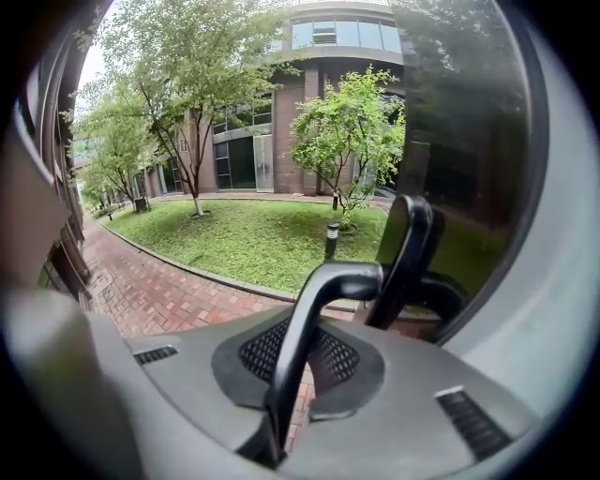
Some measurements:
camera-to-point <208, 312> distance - 3.8 feet.
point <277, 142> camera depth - 17.2 feet.
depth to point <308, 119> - 6.3 feet.
